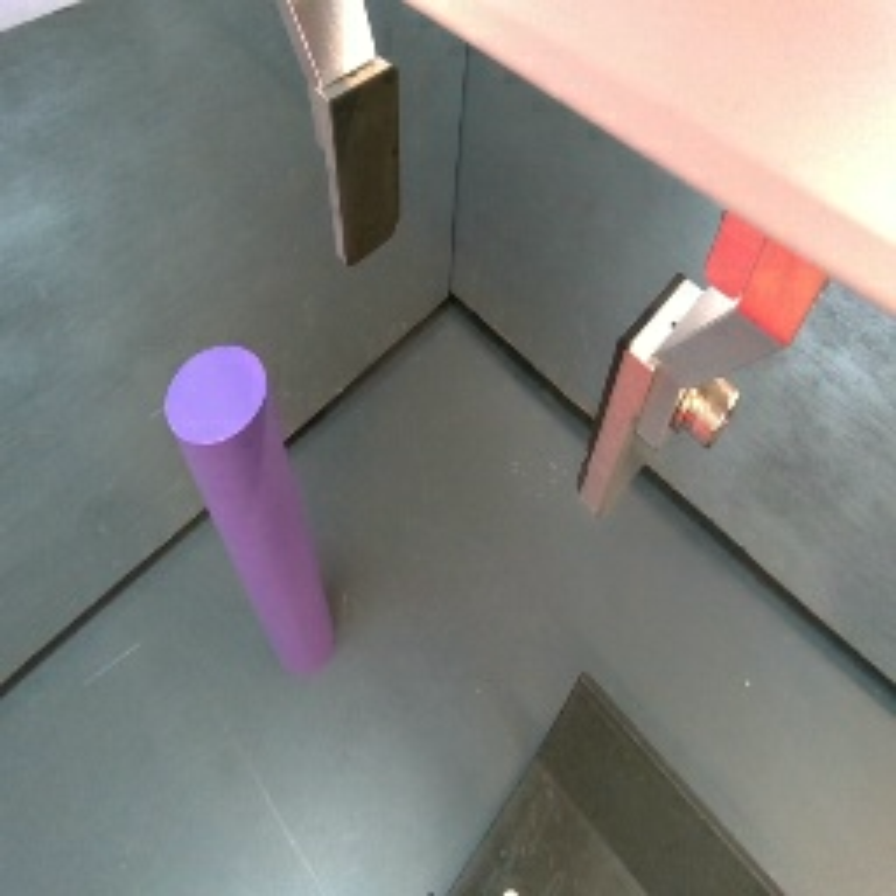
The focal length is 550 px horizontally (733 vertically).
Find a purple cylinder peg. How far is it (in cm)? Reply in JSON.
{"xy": [218, 407], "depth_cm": 17.6}
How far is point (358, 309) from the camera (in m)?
0.37
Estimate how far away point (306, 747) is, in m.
0.27
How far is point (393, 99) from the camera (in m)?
0.13
